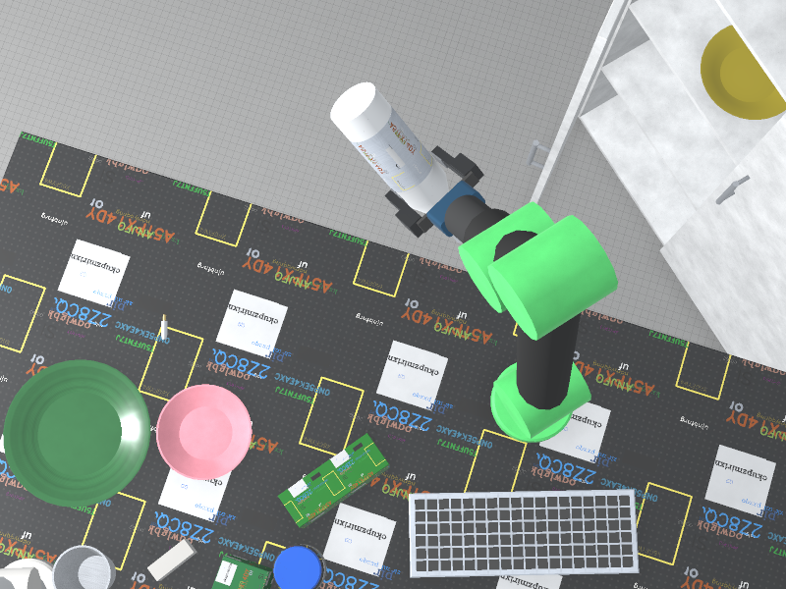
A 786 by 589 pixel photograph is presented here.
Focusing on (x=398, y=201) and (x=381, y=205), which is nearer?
(x=398, y=201)

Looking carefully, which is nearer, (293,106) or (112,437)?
(112,437)

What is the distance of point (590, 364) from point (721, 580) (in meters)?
0.394

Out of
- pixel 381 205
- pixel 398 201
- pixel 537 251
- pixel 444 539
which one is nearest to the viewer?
pixel 537 251

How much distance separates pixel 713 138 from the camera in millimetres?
2649

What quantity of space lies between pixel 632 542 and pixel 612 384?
0.253 m

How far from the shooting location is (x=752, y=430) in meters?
2.057

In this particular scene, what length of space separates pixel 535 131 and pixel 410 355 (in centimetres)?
108.0

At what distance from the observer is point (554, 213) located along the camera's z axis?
2957 mm

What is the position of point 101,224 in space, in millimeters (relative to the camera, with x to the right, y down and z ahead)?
(-483, -116, 2121)

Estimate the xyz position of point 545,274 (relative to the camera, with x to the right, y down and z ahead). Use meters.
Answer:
(0.166, -0.022, 1.390)

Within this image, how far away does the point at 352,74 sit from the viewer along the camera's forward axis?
9.912 ft

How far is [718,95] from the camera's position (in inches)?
91.32

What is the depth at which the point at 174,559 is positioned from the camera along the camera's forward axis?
1.981m

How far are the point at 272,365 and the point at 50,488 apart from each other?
399 mm

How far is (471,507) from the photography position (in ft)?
6.615

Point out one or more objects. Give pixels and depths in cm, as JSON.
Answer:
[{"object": "box", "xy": [334, 481], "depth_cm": 193.9}, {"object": "plate", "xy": [203, 432], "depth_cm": 205.1}]

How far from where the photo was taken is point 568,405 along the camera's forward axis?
1.879 m
